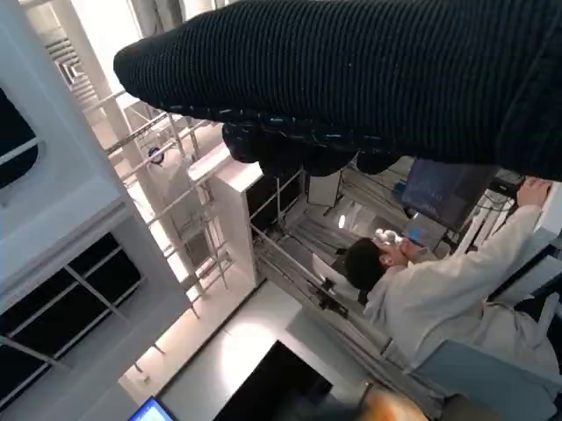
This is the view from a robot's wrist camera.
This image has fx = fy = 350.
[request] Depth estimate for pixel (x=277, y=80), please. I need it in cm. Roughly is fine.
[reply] About 7 cm
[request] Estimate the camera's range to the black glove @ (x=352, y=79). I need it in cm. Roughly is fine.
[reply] About 6 cm
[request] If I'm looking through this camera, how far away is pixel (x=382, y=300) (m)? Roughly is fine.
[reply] About 1.13 m
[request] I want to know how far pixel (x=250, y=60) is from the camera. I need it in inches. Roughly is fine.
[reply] About 3 in
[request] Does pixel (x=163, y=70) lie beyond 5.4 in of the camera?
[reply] No
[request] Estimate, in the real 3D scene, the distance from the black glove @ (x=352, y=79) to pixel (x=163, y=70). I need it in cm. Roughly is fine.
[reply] About 4 cm
